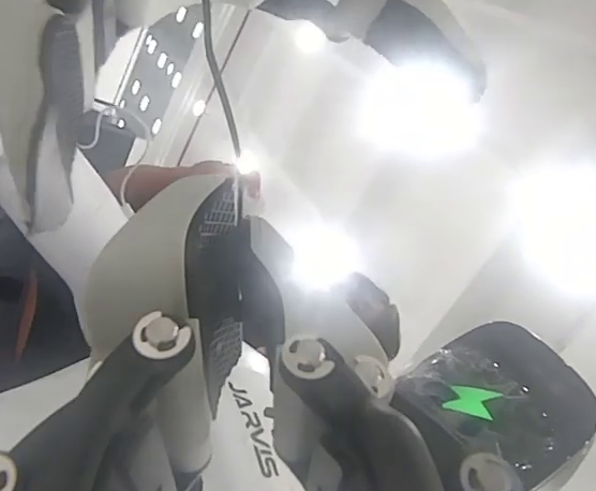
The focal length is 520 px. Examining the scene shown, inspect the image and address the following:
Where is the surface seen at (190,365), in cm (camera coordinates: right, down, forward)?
(-1.9, 2.1, 8.9)

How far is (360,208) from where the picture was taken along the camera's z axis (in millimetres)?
6194

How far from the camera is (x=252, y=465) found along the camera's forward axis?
1.043ft

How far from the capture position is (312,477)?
0.093m

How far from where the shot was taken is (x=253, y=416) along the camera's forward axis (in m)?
0.345

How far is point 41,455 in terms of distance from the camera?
0.072 metres

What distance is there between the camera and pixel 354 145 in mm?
6255

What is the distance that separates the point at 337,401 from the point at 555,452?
0.478 metres

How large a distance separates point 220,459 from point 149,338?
0.255 meters

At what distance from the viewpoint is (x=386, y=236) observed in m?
6.025

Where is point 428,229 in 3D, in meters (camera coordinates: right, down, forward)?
(1.444, -0.177, 5.898)

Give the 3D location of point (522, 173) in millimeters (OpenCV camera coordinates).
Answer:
(2315, -750, 5499)

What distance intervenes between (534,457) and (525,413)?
0.038 m

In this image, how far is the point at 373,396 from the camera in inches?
3.39

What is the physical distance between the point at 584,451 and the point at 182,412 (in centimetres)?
50.8

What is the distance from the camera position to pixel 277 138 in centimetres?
688.9

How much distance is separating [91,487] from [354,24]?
13.7cm

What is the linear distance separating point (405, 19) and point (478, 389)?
43.7 cm
